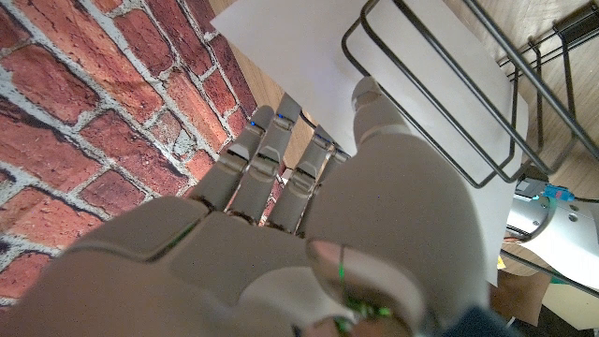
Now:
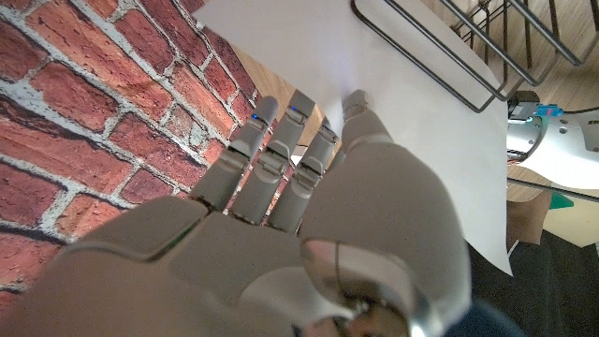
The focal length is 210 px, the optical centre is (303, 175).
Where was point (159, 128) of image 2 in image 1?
[141, 131]
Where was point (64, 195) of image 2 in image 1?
[9, 185]
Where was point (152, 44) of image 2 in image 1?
[151, 46]
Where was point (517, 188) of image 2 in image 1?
[512, 262]
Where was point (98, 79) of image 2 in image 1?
[83, 70]
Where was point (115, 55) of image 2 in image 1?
[108, 50]
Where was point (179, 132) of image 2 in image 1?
[163, 138]
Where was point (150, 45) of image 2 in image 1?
[149, 46]
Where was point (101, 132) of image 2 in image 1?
[72, 125]
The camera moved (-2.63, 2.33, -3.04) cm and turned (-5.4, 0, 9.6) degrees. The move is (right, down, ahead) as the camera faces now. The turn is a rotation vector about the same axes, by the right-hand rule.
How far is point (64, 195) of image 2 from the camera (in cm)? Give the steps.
Match in image 1: (9, 185)
Lens distortion: small
Corrected for the turn = (9, 185) rotated by (5.4, 0, -9.6) degrees = (16, 214)
Parallax in x = 16 − 64 = -48 px
Pixels from centre = 16 − 303 = -287 px
Depth = (focal length × move right − pixels from centre × move ahead) / parallax = (210 × (-2.63) − (-287) × (-3.04)) / (-48) = (-552.3 − 872.48) / (-48) = -1424.78 / (-48) = 29.7 cm
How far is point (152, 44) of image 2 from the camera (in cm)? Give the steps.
Match in image 1: (151, 46)
Lens distortion: small, but non-square pixels can throw off triangulation
Depth ≈ 37.5 cm
